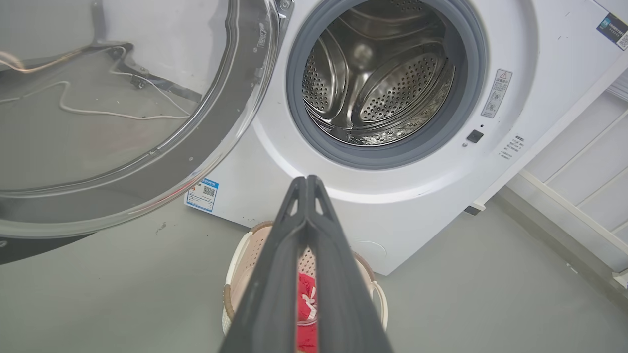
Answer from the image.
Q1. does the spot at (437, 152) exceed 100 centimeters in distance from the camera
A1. nope

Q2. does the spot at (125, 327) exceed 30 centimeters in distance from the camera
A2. yep

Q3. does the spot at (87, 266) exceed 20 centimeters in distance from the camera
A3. yep

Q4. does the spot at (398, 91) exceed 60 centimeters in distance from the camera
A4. yep

